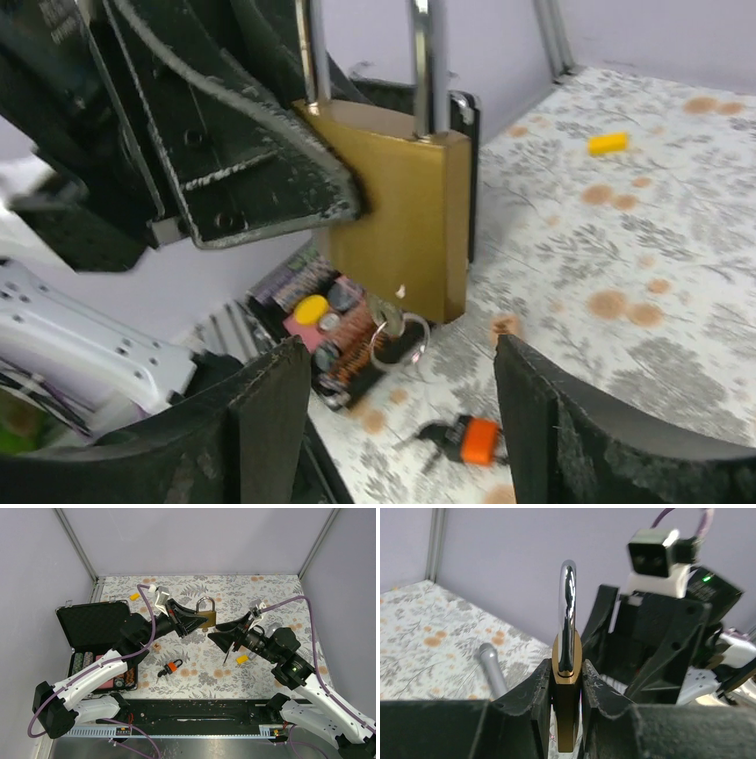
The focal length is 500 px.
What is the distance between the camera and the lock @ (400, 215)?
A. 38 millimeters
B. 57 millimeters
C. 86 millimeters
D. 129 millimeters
D. 129 millimeters
